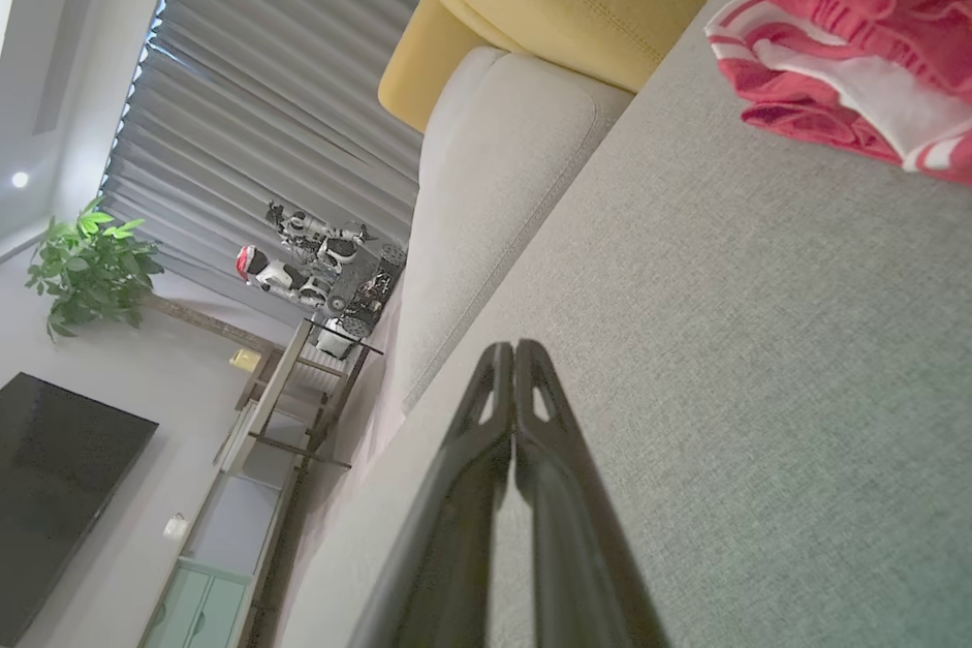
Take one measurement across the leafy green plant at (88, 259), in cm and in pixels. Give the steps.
Actual span ≈ 67.2 cm
Edge pixels: (72, 222), (116, 321)
Apparent span = √((116 - 72)² + (321 - 222)²) = 108 px
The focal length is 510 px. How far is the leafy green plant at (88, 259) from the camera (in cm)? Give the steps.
Depth = focal length × actual span / apparent span = 510 × 67.2 / 108 = 317.3 cm
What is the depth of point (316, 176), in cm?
374.6
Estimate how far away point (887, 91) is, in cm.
15.8
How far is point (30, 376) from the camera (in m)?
2.61
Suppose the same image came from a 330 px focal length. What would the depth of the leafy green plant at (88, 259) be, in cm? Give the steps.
Depth = focal length × actual span / apparent span = 330 × 67.2 / 108 = 205.3 cm
